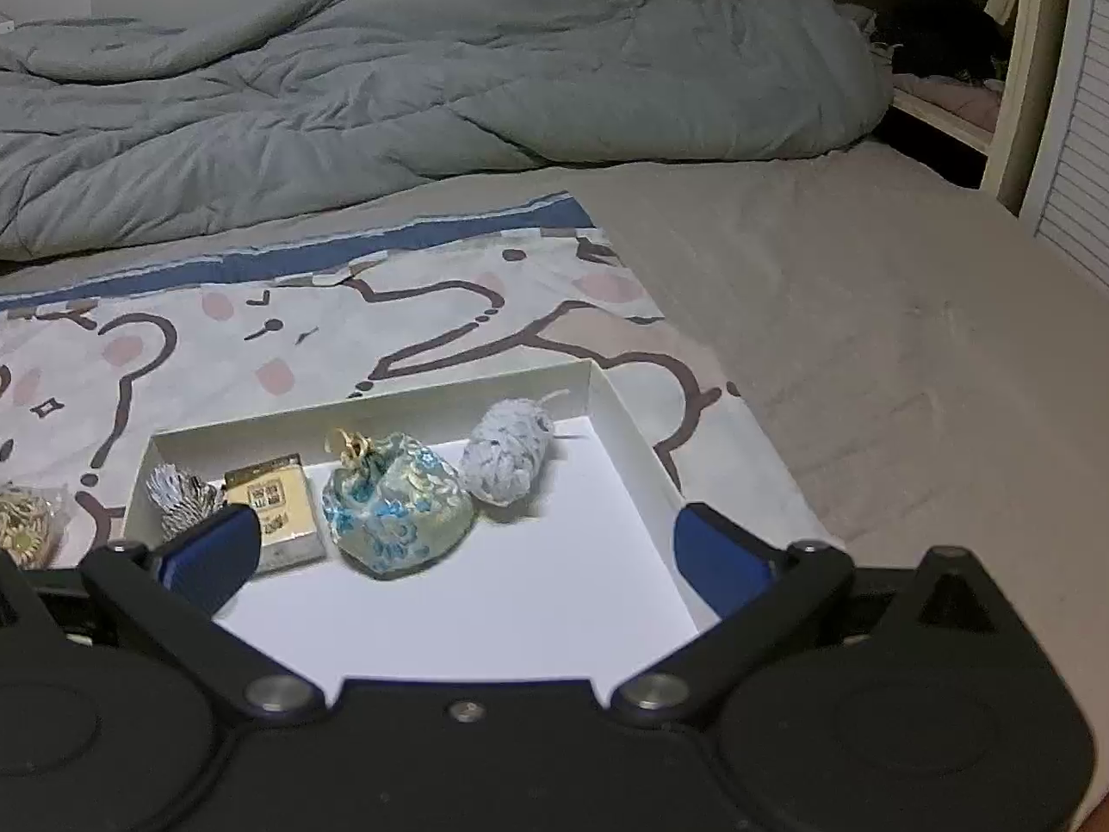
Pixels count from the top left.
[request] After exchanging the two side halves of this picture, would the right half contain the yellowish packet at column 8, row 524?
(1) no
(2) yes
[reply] (2)
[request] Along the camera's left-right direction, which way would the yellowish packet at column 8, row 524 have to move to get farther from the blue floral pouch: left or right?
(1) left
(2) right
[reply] (1)
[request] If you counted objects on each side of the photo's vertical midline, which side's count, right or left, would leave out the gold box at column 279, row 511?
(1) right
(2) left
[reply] (1)
